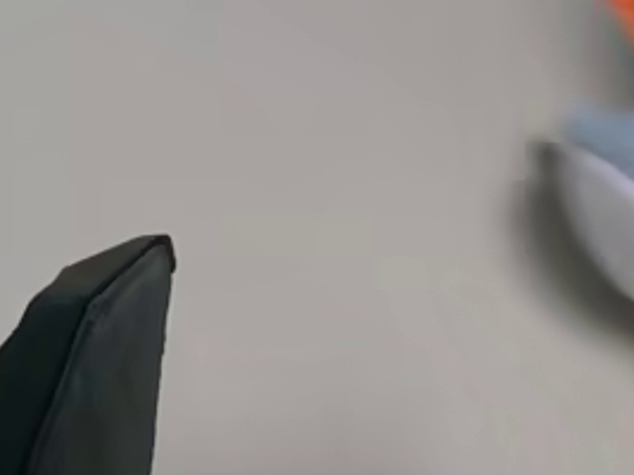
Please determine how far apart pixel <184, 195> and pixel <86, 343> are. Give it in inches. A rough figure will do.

~7 in

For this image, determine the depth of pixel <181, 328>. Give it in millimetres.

~252 mm

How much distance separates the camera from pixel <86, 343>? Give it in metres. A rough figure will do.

~0.10 m

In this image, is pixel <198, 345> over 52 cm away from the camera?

no

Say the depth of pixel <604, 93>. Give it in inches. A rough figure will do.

~15 in

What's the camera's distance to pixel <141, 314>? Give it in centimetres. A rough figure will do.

~11 cm

